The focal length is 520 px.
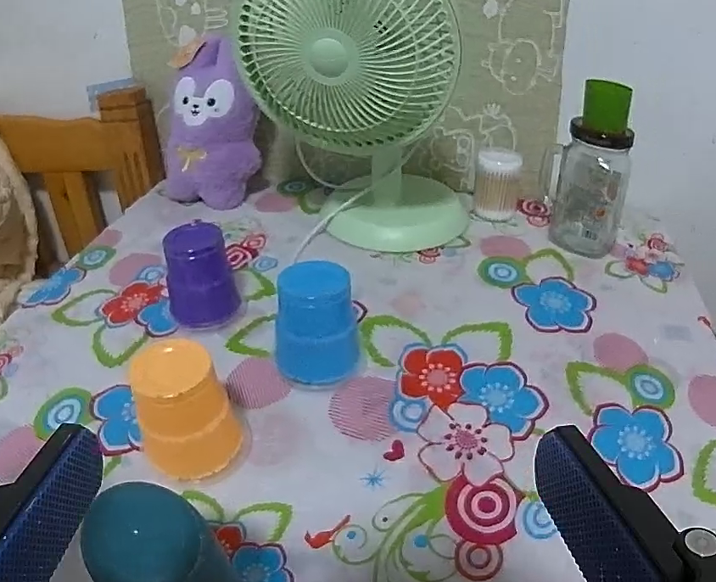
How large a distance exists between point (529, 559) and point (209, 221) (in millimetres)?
520

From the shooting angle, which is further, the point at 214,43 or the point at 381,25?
the point at 214,43

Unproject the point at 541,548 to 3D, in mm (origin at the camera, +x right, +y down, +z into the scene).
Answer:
(113, 155, 275)

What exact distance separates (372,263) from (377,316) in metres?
0.089

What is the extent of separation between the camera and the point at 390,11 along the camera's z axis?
1.275 feet

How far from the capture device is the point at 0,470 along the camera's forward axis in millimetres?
307

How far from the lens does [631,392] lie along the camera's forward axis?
0.378 meters

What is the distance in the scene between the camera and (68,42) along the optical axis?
2.141ft

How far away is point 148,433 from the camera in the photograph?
299 millimetres

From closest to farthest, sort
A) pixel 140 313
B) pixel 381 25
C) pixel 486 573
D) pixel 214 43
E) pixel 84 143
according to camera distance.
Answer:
pixel 486 573, pixel 381 25, pixel 140 313, pixel 214 43, pixel 84 143

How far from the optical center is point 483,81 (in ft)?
1.970

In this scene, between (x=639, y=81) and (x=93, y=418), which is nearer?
(x=93, y=418)

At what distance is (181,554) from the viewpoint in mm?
170

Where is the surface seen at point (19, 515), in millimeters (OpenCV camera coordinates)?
(-57, 39, 69)

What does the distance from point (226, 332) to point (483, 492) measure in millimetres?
257

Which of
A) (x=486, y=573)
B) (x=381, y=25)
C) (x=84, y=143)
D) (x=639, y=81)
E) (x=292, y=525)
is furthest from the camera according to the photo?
(x=84, y=143)

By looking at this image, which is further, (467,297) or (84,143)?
(84,143)

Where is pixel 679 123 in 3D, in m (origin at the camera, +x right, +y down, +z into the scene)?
(0.425, -0.214, 0.566)

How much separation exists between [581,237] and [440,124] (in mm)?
235

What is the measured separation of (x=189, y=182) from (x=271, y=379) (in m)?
0.350

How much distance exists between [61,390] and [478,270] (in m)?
0.409

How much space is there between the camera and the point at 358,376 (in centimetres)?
40.4

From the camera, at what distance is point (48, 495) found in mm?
80
